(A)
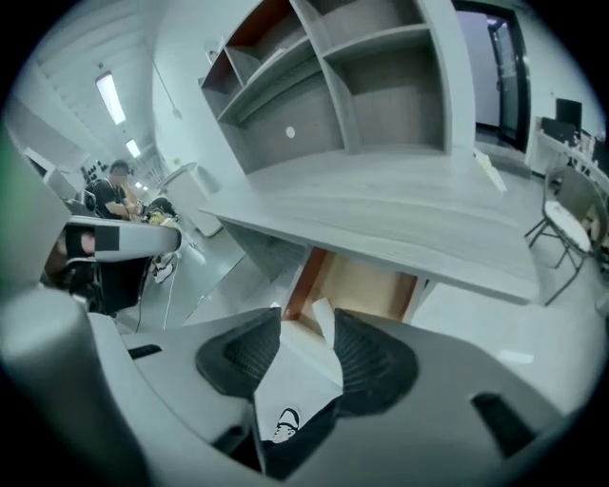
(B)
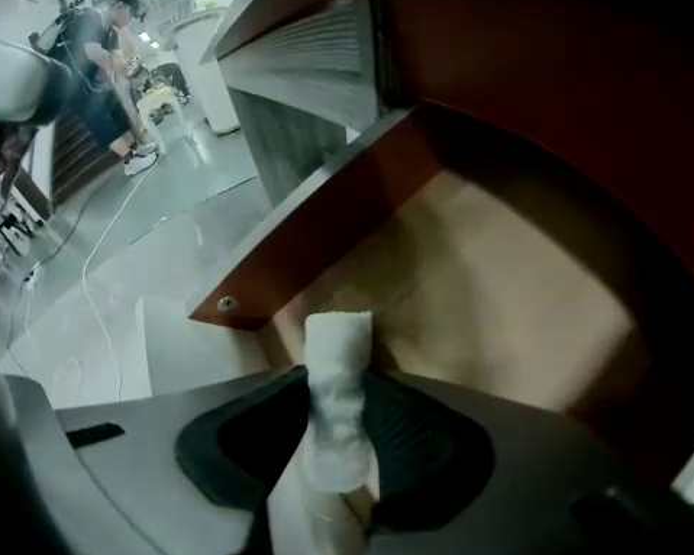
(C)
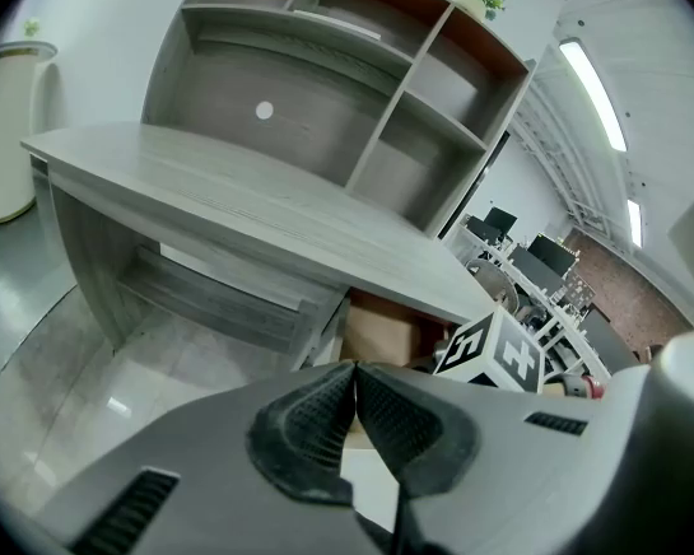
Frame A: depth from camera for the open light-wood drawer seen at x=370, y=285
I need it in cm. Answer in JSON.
{"answer_cm": 22.0}
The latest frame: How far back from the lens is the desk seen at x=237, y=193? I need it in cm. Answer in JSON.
{"answer_cm": 18.0}
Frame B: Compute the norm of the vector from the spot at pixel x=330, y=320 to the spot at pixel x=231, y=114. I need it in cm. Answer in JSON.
{"answer_cm": 150.5}
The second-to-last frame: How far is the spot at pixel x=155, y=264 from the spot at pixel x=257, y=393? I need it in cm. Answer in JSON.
{"answer_cm": 89.6}
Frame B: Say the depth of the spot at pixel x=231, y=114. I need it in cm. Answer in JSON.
{"answer_cm": 99.6}
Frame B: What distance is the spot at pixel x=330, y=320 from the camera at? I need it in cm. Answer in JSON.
{"answer_cm": 10.2}
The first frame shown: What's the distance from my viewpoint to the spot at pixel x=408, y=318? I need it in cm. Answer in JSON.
{"answer_cm": 13.3}
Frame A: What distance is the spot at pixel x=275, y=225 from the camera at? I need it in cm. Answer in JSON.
{"answer_cm": 19.4}
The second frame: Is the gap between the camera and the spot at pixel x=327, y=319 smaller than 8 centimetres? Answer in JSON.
{"answer": false}
